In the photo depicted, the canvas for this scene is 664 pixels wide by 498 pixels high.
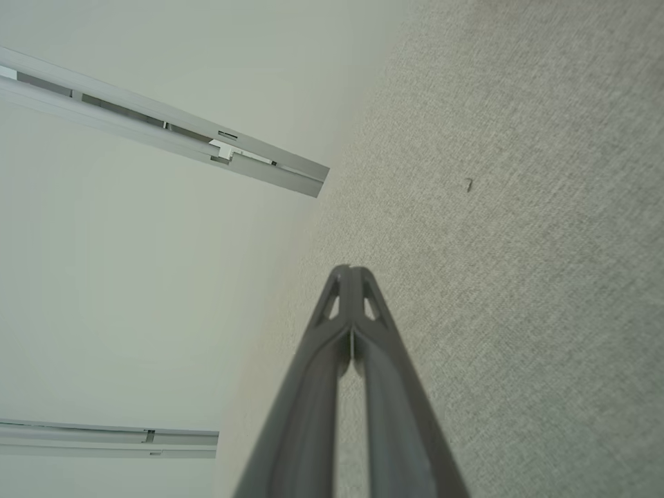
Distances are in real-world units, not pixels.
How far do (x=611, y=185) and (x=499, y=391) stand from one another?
0.312 ft

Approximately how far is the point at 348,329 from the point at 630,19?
171 millimetres

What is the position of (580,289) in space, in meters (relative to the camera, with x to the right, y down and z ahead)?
(0.094, 0.015, 0.126)

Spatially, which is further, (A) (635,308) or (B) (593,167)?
(B) (593,167)

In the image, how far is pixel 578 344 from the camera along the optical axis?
4.83 inches

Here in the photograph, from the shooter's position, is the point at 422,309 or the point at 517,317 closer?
the point at 517,317

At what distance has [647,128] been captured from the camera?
0.384ft

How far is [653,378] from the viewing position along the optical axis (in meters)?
0.100

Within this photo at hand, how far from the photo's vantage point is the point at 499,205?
17.2 cm

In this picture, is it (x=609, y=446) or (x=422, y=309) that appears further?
(x=422, y=309)

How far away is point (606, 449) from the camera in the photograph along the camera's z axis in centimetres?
10.8

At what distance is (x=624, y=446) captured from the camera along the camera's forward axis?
0.339 ft

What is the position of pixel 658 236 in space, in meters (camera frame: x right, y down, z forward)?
(0.108, -0.004, 0.108)

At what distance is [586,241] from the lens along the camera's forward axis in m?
0.128

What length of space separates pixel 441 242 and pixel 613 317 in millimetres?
98

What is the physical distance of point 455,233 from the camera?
7.64 inches

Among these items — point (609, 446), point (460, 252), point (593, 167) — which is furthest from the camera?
point (460, 252)

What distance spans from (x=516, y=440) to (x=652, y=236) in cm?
9.2

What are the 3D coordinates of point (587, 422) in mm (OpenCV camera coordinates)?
(89, 60, 114)

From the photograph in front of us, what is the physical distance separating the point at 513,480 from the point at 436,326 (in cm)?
7.7

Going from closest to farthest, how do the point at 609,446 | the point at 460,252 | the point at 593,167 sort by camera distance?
the point at 609,446 → the point at 593,167 → the point at 460,252

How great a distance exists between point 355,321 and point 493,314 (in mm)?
107

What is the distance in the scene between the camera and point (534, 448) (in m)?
0.129
